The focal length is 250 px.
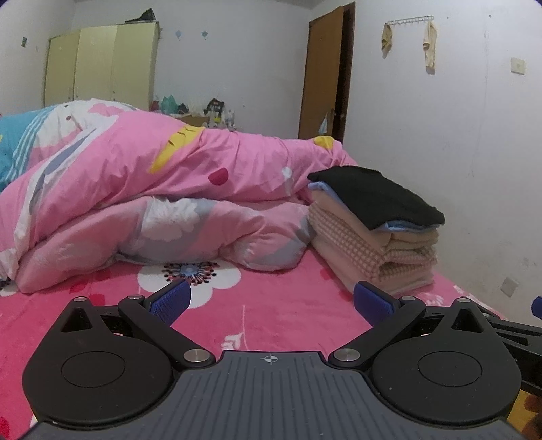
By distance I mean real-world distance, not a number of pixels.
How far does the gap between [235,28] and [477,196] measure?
258.1 centimetres

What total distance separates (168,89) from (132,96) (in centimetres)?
52.9

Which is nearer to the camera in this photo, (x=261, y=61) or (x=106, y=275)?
(x=106, y=275)

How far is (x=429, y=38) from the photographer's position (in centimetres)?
104.6

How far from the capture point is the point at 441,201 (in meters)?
1.289

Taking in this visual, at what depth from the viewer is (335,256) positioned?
59.7 centimetres

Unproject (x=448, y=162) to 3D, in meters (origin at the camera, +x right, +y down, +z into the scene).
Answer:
(1.028, -0.367, 1.199)

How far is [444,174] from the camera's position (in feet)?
4.062

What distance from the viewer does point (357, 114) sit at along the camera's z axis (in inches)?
75.37

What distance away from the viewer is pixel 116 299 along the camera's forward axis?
0.453 m

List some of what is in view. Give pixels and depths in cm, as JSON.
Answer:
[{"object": "bed", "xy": [271, 314], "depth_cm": 47.3}, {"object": "rumpled pink duvet", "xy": [152, 189], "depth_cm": 51.8}, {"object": "black garment", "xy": [376, 193], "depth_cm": 48.1}]

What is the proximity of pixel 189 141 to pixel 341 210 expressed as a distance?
0.382m

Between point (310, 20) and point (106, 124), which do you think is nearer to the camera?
point (106, 124)

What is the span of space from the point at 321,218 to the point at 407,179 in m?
1.236

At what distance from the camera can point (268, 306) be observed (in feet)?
1.629

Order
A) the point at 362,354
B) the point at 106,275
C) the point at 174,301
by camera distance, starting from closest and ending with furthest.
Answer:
the point at 362,354
the point at 174,301
the point at 106,275

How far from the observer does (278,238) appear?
1.963 feet

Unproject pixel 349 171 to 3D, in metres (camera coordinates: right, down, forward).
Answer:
(0.187, -0.130, 0.591)
